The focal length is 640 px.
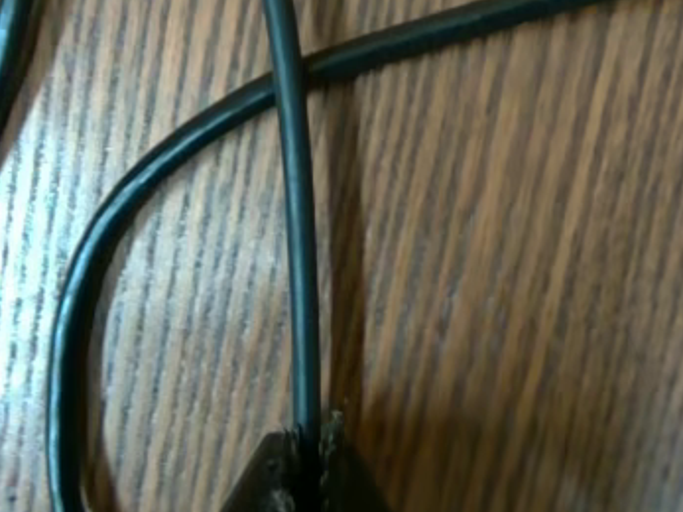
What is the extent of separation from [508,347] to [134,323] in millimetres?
57

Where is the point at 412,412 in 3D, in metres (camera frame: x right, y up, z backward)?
(0.011, -0.024, -0.098)

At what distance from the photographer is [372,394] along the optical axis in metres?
0.098

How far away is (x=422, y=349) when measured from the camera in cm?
9.7

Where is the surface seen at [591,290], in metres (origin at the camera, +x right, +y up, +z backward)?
(0.036, -0.005, -0.095)

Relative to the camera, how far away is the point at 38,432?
0.336 feet

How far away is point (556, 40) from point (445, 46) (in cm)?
1.5

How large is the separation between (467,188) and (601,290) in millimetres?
25

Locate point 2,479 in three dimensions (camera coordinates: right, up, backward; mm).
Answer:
(-56, -37, -104)

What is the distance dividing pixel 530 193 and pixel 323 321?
1.41 inches

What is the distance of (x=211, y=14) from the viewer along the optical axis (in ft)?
0.305

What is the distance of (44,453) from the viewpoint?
103 millimetres

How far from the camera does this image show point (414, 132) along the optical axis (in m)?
0.093

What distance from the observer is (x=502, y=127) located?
0.093m

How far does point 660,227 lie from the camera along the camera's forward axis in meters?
0.093

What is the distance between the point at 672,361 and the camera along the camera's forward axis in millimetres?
95

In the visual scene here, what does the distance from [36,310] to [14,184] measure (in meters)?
0.020

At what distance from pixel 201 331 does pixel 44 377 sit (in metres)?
0.027
